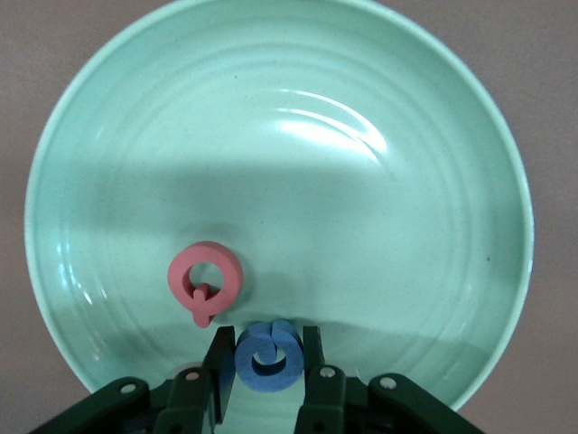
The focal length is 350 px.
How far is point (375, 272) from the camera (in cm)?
15.6
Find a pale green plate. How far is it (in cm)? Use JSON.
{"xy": [407, 227], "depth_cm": 15.2}
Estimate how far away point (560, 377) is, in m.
0.165
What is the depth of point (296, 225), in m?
0.155
